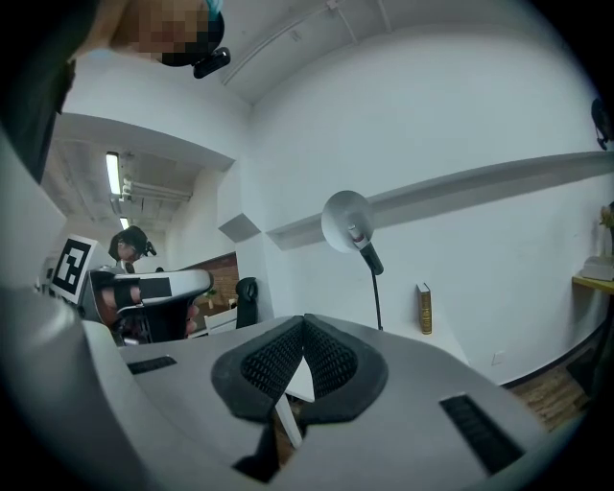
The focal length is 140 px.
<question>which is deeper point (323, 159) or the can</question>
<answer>This image doesn't seem to have a can in it.</answer>
